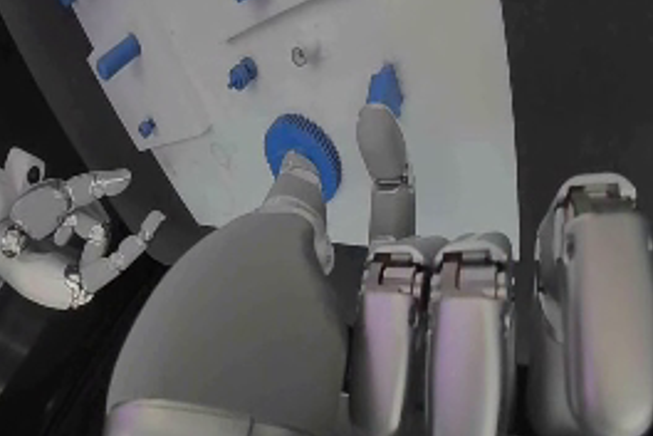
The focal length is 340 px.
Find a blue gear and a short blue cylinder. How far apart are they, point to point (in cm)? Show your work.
Blue gear: pixel (288, 135), depth ≈ 21.9 cm
Short blue cylinder: pixel (119, 55), depth ≈ 21.8 cm
Difference in the image plane ≈ 14.9 cm
Depth difference = 21.9 - 21.8 = 0.1 cm
Total distance = sqrt(difference in the image plane^2 + depth difference^2) = sqrt(14.9^2 + 0.1^2) = 14.9 cm
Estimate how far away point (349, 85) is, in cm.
18.9
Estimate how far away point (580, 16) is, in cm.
11.6
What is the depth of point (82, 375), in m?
0.954
